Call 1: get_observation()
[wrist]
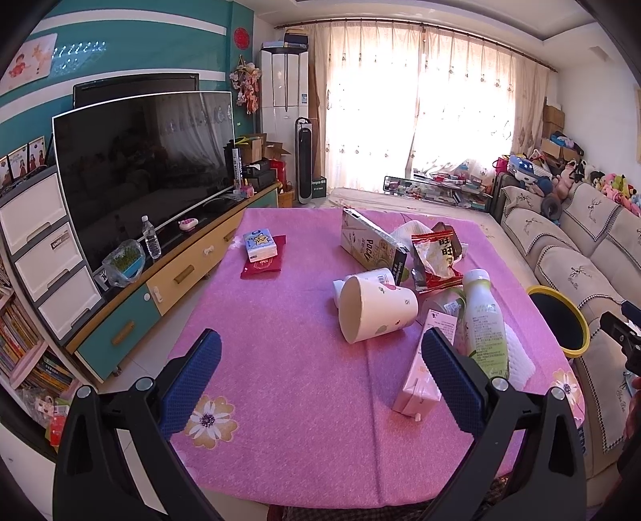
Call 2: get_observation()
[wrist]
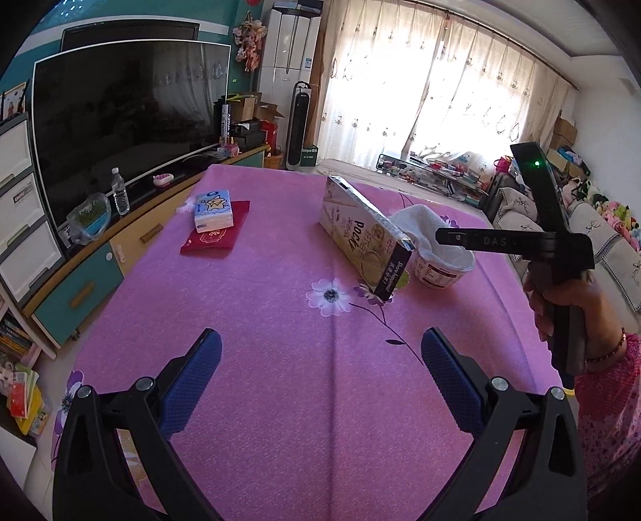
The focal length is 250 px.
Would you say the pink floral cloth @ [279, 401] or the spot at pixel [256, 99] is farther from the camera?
the spot at pixel [256, 99]
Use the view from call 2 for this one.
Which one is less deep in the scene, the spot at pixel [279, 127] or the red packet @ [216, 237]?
the red packet @ [216, 237]
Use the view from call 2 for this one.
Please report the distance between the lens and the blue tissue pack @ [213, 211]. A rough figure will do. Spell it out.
three hundred five millimetres
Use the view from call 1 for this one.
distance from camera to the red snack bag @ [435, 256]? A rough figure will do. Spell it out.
three hundred sixty millimetres
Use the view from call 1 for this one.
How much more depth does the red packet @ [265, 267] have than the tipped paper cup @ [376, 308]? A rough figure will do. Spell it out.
one hundred fifty-seven millimetres
